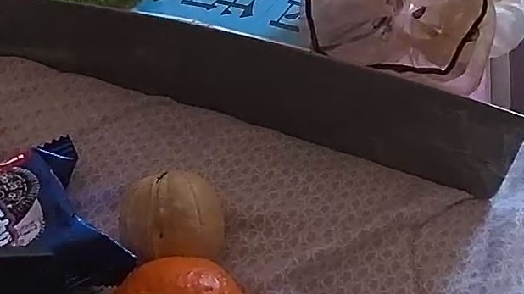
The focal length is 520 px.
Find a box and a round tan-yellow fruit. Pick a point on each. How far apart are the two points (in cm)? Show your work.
Box: at (398, 122), depth: about 17.9 cm
Round tan-yellow fruit: at (172, 210), depth: about 14.7 cm
Offset in the image plane: about 8.2 cm
Depth offset = 17.9 - 14.7 = 3.2 cm
Total distance = sqrt(offset in the image plane^2 + depth offset^2) = sqrt(8.2^2 + 3.2^2) = 8.8 cm
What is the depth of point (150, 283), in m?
0.13
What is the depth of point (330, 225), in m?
0.17
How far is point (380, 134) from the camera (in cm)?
18.6
